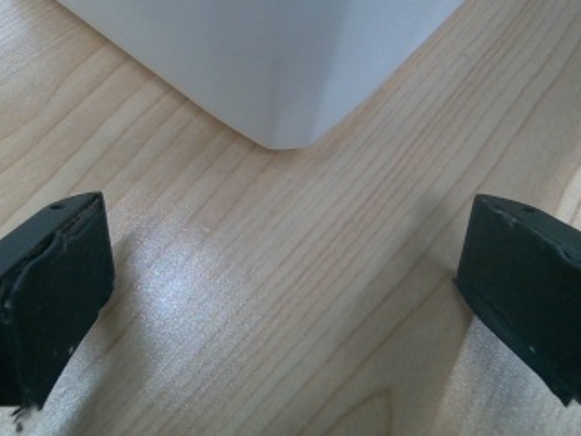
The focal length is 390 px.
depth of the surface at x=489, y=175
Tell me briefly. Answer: From where the picture was taken, the surface at x=489, y=175 is about 4.8 inches away.
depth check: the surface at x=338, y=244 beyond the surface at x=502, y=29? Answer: no
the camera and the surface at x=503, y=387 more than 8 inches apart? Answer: no
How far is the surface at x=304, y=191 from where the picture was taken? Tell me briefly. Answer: The surface at x=304, y=191 lies at roughly 4.5 inches from the camera.
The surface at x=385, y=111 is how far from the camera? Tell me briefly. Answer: The distance from the camera to the surface at x=385, y=111 is 5.0 inches.
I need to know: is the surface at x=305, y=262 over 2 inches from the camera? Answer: yes
